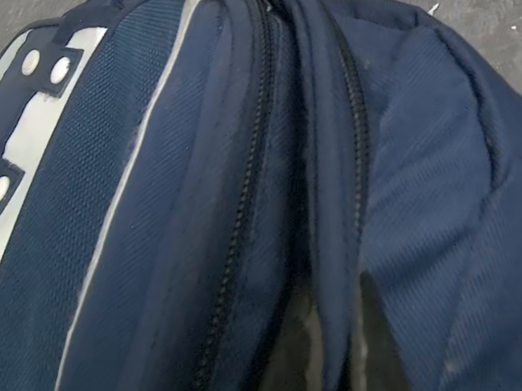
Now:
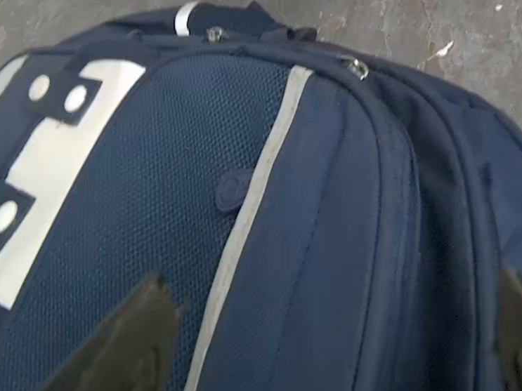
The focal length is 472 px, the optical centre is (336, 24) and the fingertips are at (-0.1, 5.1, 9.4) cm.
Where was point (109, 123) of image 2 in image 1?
[74, 88]
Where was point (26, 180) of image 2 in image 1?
[18, 155]
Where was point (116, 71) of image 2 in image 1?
[93, 38]
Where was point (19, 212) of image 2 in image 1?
[10, 186]
